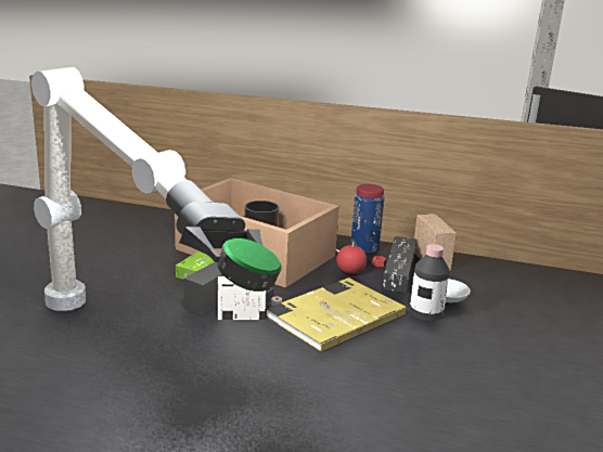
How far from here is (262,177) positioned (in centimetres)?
205.3

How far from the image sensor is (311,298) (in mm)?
1346

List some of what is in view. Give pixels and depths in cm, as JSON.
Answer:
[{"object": "box", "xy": [239, 302], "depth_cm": 127.2}]

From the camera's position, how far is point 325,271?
1498 millimetres

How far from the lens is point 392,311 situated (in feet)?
4.319

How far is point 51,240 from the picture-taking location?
1.236 metres

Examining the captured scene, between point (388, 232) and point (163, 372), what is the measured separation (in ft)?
3.393

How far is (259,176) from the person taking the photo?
2.054 metres

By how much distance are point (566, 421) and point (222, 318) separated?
59.3 cm

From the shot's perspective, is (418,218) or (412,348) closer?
(412,348)

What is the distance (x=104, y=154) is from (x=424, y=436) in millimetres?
1501

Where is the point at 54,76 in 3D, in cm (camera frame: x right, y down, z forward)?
(-39.6, -24.1, 110.2)

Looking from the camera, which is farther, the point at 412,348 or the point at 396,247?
the point at 396,247

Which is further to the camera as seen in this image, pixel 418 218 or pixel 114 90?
pixel 114 90

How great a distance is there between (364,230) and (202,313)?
0.454 meters

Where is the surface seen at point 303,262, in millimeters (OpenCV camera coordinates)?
(3, 77, 1455)

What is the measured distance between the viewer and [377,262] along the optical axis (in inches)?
60.28

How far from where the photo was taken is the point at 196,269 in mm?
1409
